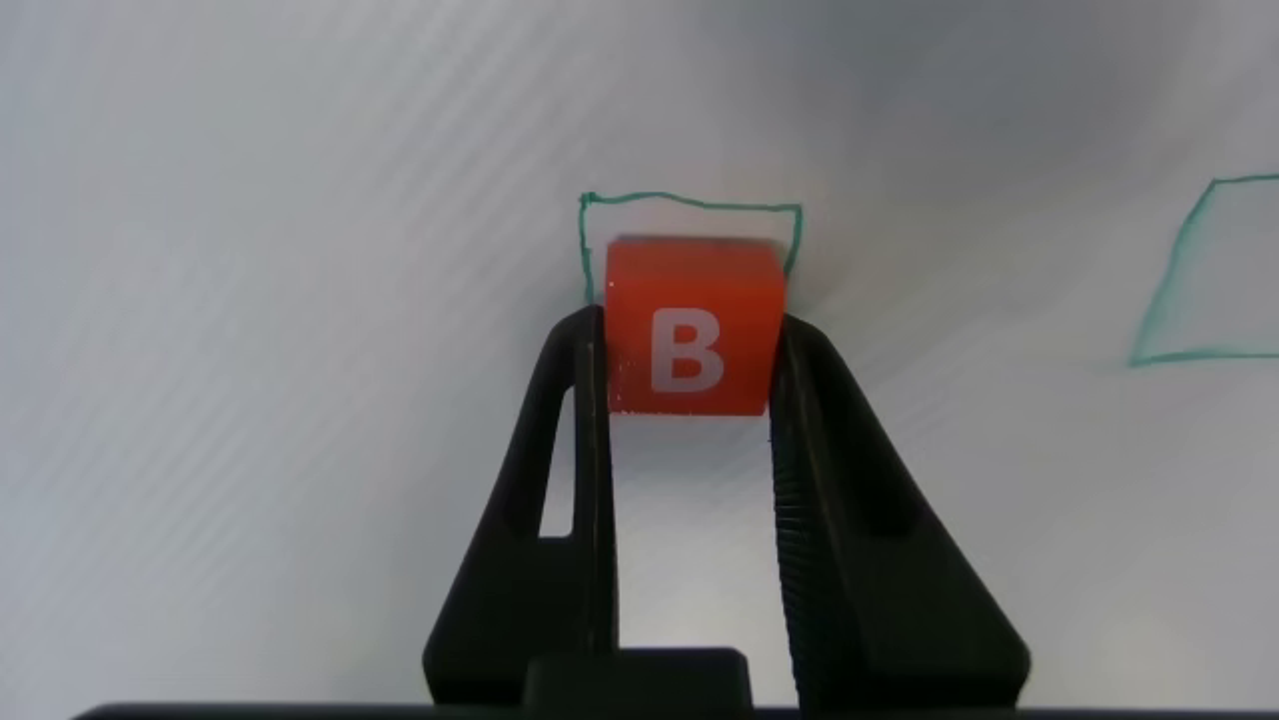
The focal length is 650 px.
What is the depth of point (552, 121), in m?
0.109
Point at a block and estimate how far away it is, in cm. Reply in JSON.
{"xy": [694, 289], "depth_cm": 10.9}
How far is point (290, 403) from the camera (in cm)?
14.6
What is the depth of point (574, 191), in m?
0.116
